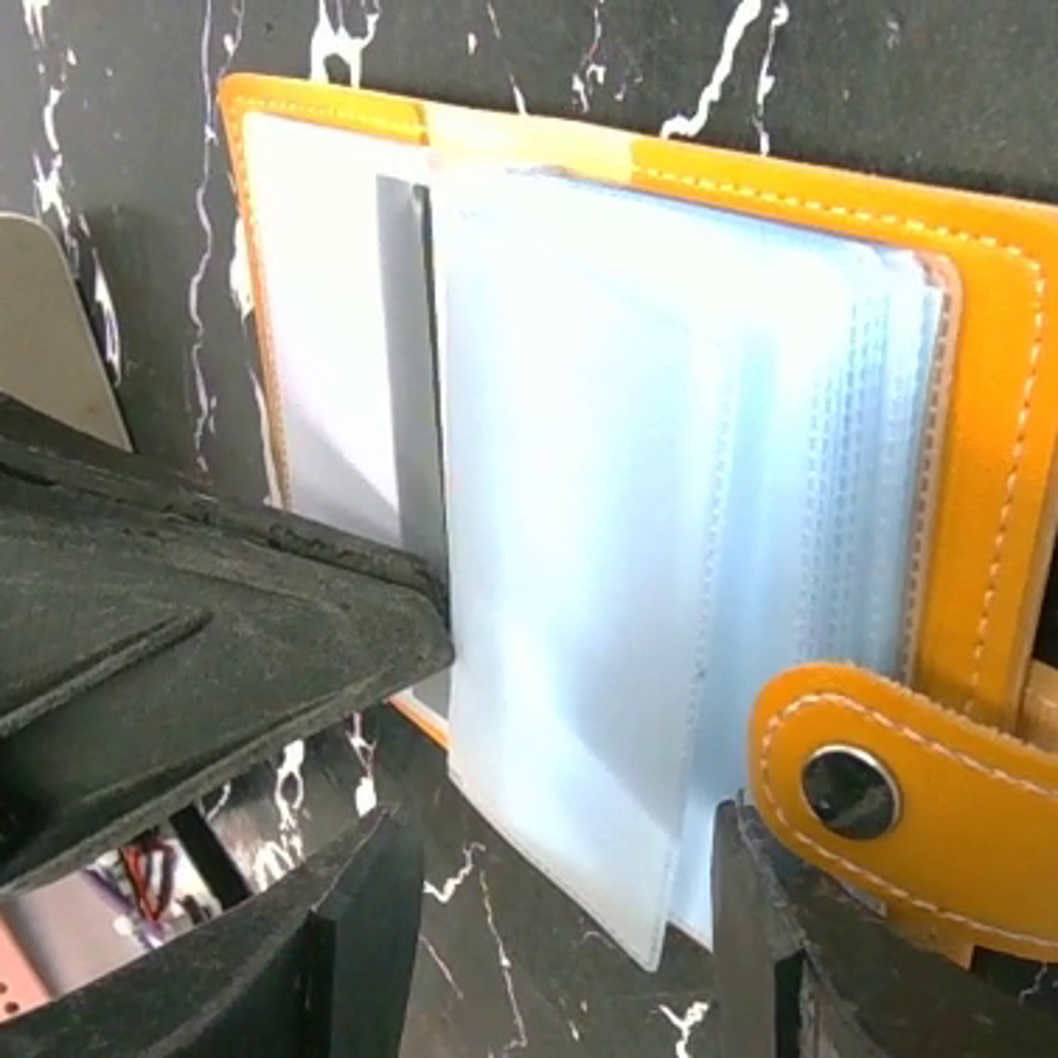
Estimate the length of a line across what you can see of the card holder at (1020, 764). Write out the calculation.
Real size ~ 9.3 cm
Edge pixels: (698, 146), (703, 929)
Apparent size = sqrt((703 - 698)**2 + (929 - 146)**2) = 783 px
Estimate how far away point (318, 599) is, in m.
0.174
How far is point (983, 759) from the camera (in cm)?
10.8
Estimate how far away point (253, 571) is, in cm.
17.1
